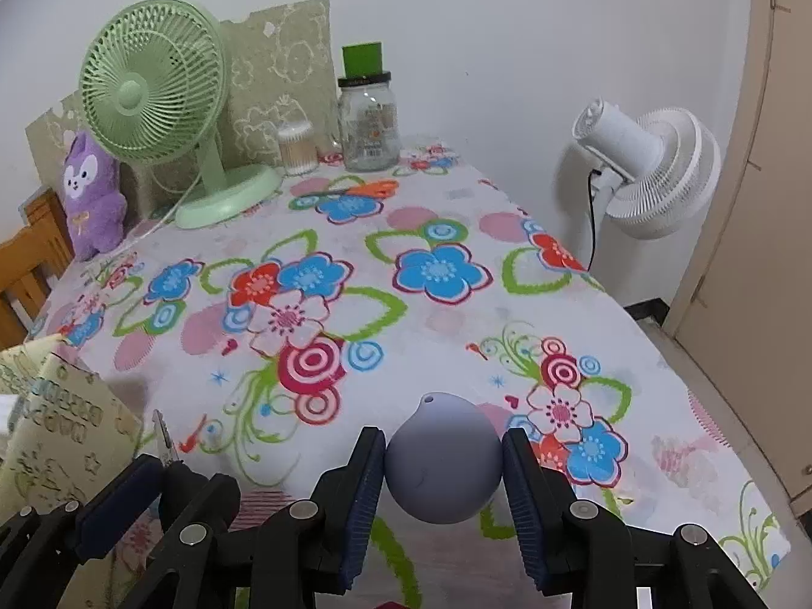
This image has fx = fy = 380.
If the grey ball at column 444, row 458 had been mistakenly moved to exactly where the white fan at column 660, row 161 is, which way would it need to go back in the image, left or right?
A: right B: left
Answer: B
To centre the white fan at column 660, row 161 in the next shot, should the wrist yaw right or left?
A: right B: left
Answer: A
